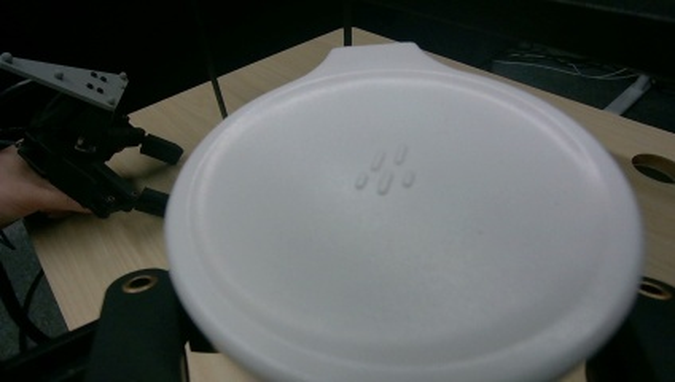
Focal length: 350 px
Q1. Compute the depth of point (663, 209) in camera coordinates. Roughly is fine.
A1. In camera coordinates, point (663, 209) has a depth of 12 in.

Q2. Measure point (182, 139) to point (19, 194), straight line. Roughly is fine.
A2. The straight-line distance between point (182, 139) and point (19, 194) is 7 in.

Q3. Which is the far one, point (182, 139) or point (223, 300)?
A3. Ranking point (182, 139) and point (223, 300) by depth, the farther comes out as point (182, 139).

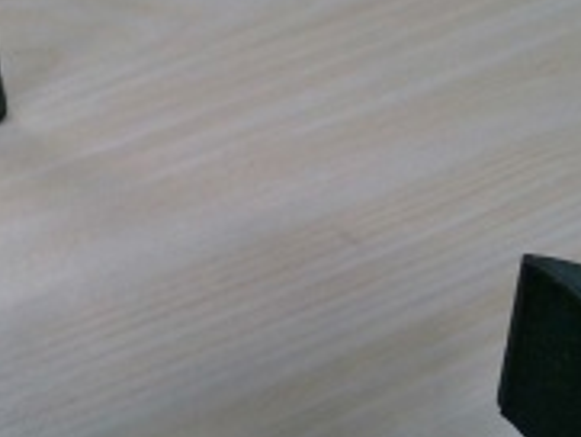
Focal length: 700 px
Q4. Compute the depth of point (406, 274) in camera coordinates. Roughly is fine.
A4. In camera coordinates, point (406, 274) has a depth of 7 in.

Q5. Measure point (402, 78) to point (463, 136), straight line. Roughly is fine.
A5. The straight-line distance between point (402, 78) and point (463, 136) is 1 in.

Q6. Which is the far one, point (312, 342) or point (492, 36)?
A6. Ranking point (312, 342) and point (492, 36) by depth, the farther comes out as point (492, 36).

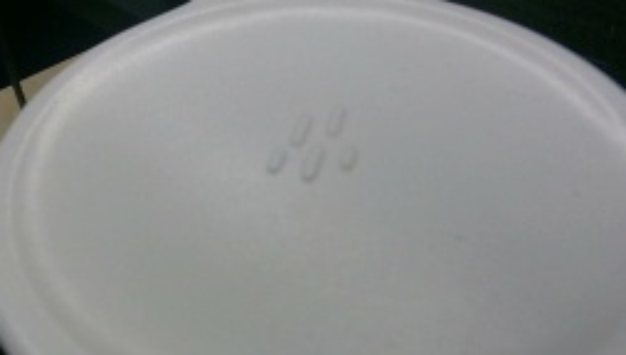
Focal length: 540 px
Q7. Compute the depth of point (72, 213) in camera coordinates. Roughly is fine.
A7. In camera coordinates, point (72, 213) has a depth of 3 in.

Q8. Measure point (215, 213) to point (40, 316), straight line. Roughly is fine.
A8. The straight-line distance between point (215, 213) and point (40, 316) is 1 in.

